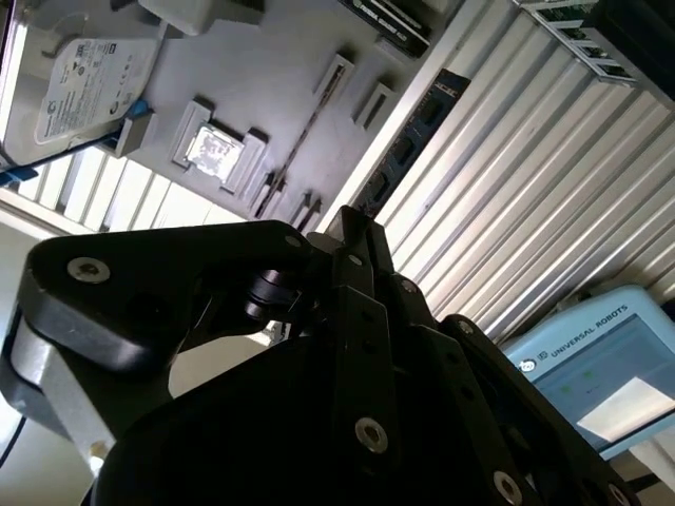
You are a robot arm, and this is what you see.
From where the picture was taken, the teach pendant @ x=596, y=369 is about 409 millimeters away.
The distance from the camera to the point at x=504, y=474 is 65 millimeters.
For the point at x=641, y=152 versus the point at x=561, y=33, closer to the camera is the point at x=561, y=33.
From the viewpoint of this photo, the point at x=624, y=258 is 391 millimeters away.
